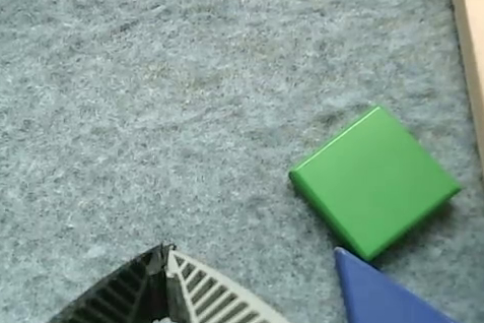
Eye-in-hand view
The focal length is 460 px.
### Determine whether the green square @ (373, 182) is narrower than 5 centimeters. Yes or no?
Yes

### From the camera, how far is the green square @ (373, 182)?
Relative to the camera, the green square @ (373, 182) sits at a depth of 13.5 centimeters.

